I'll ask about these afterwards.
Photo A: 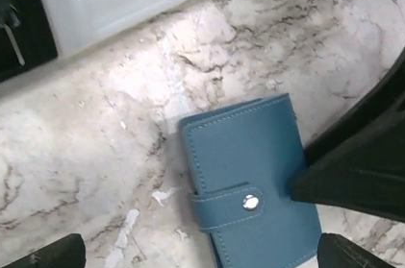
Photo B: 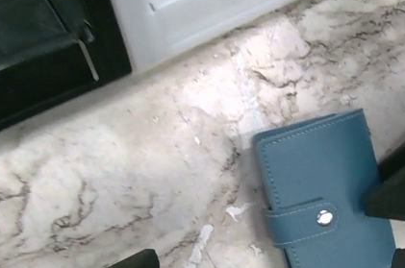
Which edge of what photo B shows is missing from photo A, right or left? left
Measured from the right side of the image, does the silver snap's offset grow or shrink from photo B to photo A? grow
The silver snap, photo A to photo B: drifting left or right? right
